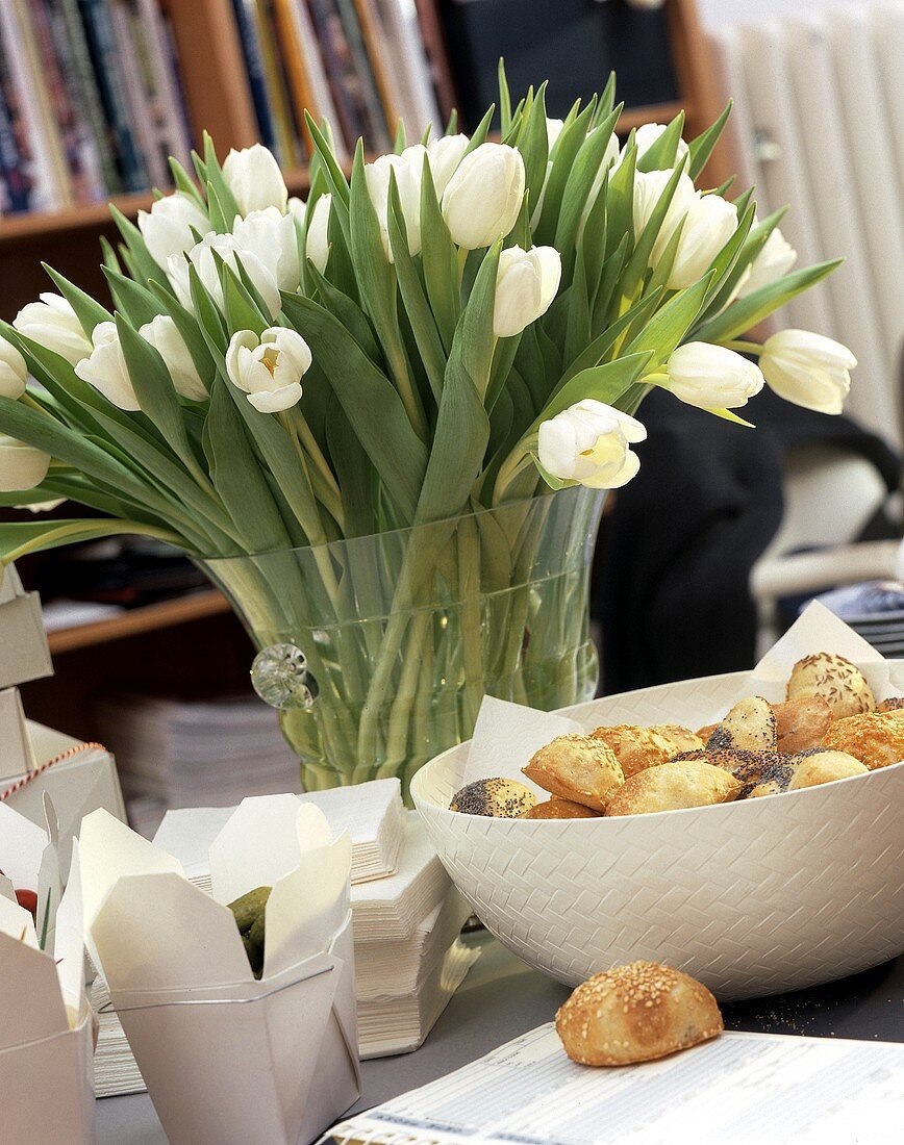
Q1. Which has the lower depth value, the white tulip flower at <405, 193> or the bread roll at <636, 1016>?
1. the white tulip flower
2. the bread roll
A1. 2. the bread roll

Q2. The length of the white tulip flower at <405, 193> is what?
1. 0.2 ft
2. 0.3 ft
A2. 1. 0.2 ft

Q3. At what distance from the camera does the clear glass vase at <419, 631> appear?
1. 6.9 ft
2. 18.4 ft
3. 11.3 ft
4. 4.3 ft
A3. 4. 4.3 ft

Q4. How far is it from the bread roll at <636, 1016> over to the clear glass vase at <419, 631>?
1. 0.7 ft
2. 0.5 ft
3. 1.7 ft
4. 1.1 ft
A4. 4. 1.1 ft

